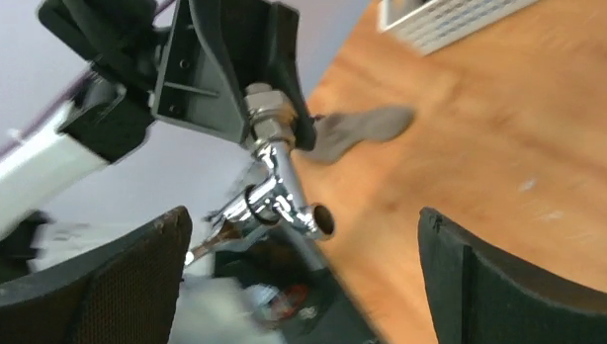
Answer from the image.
So how far is the spot at pixel column 381, row 254 from the shiny tap at column 289, row 201? Give it in inches. 13.0
Quick one: depth of the nut? Give it in inches. 9.4
Give the depth of the spot at pixel column 589, row 20 relative to the camera. Give it in inches. 16.7
How much farther than the spot at pixel column 37, row 269 is the spot at pixel column 305, row 240 from the camera? Give it in inches. 6.6
